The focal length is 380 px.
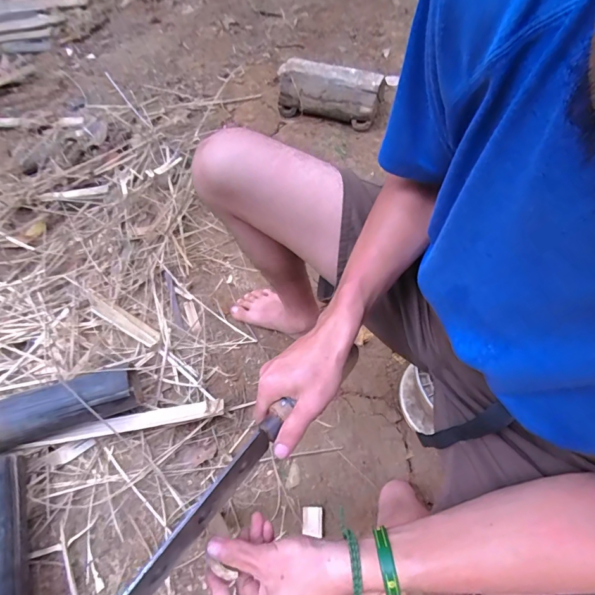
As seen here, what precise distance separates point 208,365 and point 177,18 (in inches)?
59.44

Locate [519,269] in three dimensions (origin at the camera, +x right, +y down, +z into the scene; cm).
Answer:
(16.3, -2.0, 27.7)

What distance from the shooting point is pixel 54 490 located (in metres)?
0.719

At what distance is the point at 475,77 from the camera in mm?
232

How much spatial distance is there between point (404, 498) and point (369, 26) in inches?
60.44

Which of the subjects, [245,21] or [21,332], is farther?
[245,21]

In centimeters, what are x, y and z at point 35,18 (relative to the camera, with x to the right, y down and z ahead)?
(-104.6, -111.4, 151.1)

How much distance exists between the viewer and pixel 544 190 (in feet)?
0.734

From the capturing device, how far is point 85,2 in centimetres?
160.0

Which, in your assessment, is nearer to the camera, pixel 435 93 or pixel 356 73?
pixel 435 93

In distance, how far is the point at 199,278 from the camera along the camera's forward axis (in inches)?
37.16

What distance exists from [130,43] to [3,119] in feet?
1.750

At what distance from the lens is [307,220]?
48.8 centimetres

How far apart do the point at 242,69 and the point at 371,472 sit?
52.41 inches

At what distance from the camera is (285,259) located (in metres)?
0.623

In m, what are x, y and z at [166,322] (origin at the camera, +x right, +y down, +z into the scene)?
(-0.297, 0.057, 0.858)

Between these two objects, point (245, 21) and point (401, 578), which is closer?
point (401, 578)

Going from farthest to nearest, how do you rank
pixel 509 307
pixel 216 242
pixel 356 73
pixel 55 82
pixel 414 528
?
1. pixel 55 82
2. pixel 356 73
3. pixel 216 242
4. pixel 414 528
5. pixel 509 307

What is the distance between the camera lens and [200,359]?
0.841 m

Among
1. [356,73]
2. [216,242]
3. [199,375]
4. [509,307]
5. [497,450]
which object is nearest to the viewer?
[509,307]

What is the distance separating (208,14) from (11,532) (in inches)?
68.09

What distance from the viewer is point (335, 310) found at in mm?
393

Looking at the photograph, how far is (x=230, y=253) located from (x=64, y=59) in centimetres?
110.1
